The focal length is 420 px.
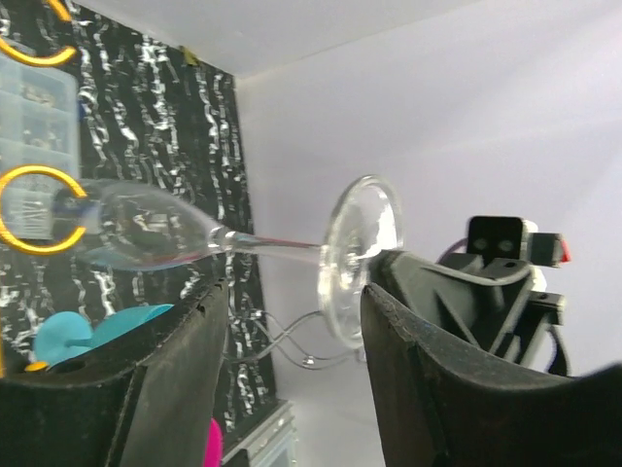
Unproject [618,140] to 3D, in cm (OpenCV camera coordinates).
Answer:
(46.5, -14.0, 64.3)

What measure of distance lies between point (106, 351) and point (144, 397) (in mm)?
19

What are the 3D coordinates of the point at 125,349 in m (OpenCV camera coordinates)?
(-0.037, 0.023, 0.082)

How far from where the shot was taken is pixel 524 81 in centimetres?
70.4

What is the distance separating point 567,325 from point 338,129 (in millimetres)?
537

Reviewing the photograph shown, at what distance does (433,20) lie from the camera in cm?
77.5

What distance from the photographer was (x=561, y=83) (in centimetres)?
67.9

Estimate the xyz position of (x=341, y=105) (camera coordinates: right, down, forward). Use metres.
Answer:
(0.062, -0.259, 0.855)

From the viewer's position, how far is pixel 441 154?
2.527 feet

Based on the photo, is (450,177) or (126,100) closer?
(126,100)

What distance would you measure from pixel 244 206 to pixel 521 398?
2.863 feet

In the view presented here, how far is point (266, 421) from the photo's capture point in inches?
34.34

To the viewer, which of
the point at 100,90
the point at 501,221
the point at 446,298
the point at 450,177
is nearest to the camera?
the point at 446,298

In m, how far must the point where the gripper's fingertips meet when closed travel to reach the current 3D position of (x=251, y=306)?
0.75

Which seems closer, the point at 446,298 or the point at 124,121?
the point at 446,298

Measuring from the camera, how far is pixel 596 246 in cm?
66.2

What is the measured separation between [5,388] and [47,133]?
523mm

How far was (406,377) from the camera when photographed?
8.5 cm

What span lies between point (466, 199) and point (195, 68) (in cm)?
56.0

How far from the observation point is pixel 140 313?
0.42 metres

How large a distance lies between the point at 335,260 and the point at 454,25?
753 mm

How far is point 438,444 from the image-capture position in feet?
0.22

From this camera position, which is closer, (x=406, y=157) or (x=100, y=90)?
(x=100, y=90)

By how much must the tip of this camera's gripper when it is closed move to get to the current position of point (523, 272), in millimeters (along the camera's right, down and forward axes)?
(131, 4, 100)

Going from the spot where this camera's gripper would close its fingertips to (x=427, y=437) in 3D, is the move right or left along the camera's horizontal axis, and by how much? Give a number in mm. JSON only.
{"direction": "right", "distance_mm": 27}

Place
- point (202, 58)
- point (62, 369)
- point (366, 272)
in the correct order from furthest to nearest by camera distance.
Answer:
1. point (202, 58)
2. point (366, 272)
3. point (62, 369)

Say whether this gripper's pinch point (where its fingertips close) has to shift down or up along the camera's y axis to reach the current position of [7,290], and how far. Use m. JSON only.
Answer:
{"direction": "down", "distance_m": 0.043}
